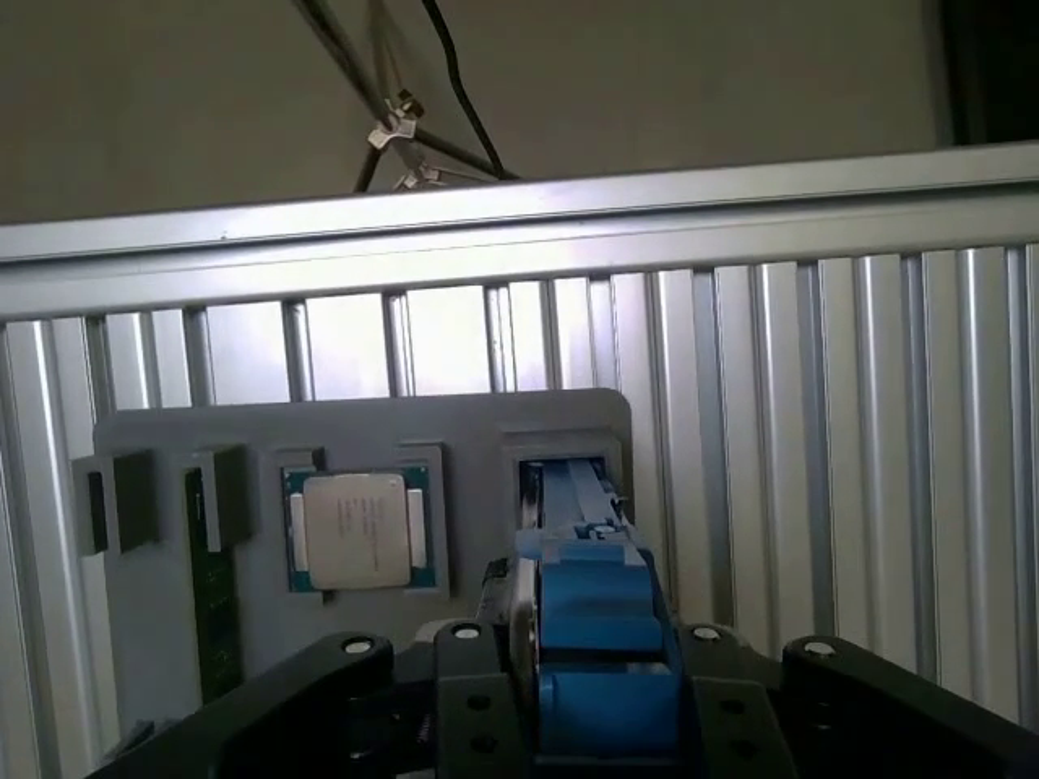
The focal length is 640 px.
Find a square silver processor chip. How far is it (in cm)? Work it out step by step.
Location: (359, 550)
Endpoints: (354, 475), (359, 588)
Size in the image = √((359 − 354)² + (588 − 475)²) = 113 px
True size ≈ 4.2 cm
Depth = focal length × true size / size in the image = 640 × 4.2 / 113 = 23.8 cm
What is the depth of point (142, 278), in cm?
24.7
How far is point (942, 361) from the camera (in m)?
0.246
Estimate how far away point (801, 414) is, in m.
0.247
